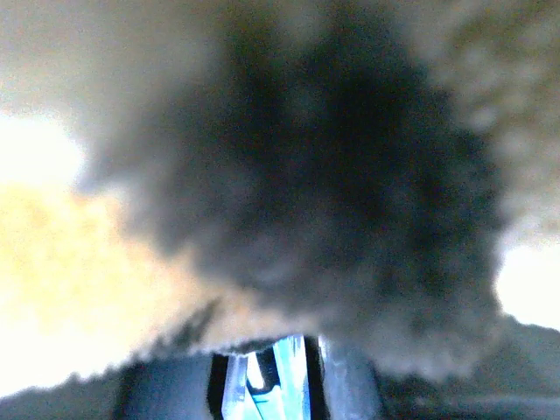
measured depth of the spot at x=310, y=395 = 7.3 cm
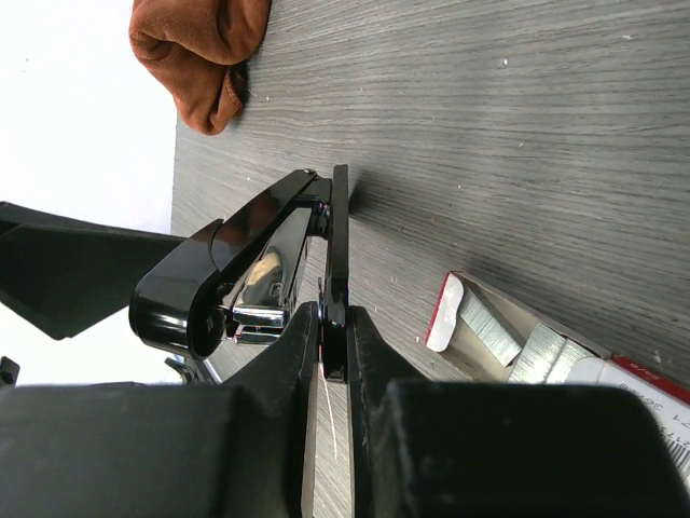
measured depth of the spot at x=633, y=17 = 13.3 cm
